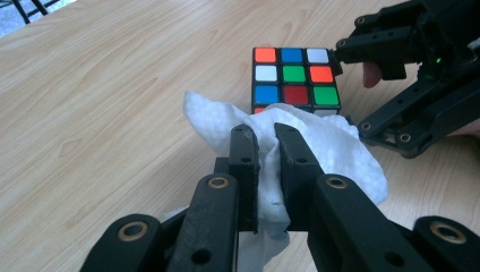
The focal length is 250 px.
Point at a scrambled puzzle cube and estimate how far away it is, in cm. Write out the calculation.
Position in the image: (292, 77)
Edges: (253, 81), (334, 81)
Size in pixels = 334 - 253 = 81 px
Actual size ≈ 5.8 cm
Depth = focal length · actual size / size in pixels = 250 · 5.8 / 81 = 17.9 cm
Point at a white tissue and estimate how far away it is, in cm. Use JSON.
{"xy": [345, 159], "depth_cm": 9.5}
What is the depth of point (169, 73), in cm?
25.7
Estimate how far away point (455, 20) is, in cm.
13.4
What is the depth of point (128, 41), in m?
0.28
